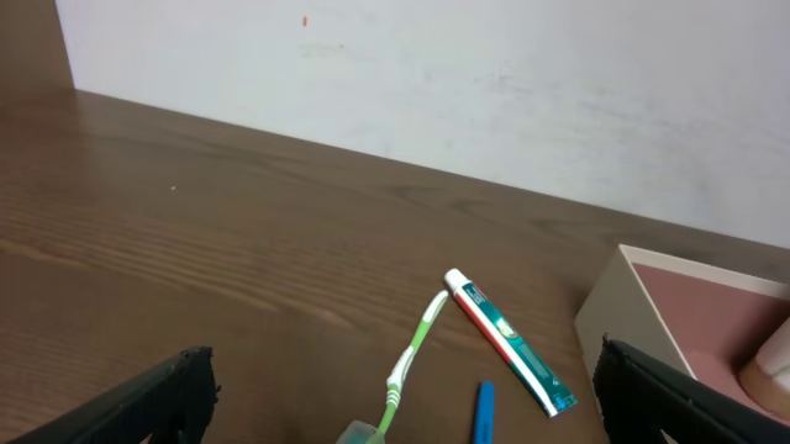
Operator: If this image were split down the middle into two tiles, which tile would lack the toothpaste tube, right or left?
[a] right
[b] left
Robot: b
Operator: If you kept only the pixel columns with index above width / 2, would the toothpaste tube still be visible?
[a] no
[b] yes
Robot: b
